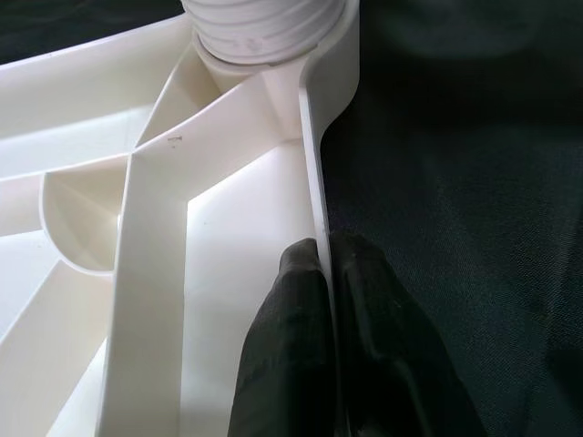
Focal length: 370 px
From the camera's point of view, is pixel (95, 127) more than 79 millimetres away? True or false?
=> True.
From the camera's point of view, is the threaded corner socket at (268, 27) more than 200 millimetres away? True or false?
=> False.
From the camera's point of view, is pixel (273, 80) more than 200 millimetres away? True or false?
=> False.
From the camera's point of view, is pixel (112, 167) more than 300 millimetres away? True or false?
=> False.
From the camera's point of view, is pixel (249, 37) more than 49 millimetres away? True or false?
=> True.
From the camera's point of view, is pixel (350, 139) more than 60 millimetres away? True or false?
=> True.
